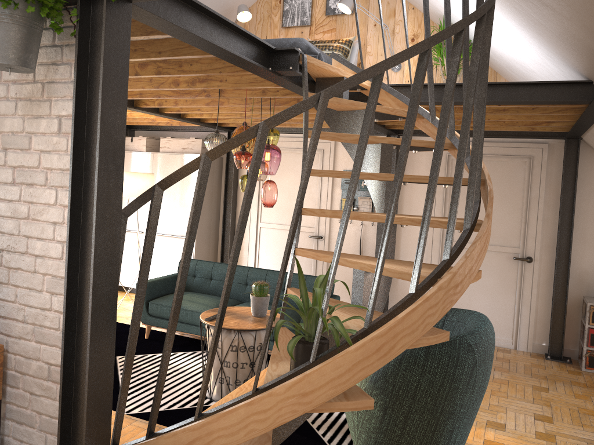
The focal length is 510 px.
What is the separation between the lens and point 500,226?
5.79 meters

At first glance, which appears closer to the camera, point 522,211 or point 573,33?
point 573,33

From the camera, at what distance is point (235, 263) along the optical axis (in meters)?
1.98

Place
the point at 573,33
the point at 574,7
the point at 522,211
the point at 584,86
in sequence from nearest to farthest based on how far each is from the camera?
1. the point at 574,7
2. the point at 573,33
3. the point at 584,86
4. the point at 522,211

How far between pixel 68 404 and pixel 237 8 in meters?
5.96

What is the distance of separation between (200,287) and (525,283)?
11.8ft

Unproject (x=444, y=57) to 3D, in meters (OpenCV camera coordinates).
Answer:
(1.54, -1.50, 5.37)

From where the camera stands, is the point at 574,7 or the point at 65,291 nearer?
the point at 65,291

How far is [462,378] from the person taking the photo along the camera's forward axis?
2826mm

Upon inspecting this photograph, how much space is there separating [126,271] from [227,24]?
5.39m

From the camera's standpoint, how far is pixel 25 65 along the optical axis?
1870mm

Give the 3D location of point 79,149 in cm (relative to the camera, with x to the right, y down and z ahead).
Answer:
(-81, -19, 192)

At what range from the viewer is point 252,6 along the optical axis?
23.0 feet

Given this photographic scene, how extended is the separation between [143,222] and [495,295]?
461 centimetres

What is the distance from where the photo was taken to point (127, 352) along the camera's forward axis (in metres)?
2.15

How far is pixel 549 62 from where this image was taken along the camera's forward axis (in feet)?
12.4

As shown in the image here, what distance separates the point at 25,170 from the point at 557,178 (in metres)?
5.24

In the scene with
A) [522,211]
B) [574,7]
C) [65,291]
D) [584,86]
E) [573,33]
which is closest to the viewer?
[65,291]

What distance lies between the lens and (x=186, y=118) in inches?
238

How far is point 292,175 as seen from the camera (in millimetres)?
6807

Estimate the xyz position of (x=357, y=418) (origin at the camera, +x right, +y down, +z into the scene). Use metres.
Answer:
(0.37, 1.31, 3.10)

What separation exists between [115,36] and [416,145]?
193 cm

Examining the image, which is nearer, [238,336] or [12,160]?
[12,160]
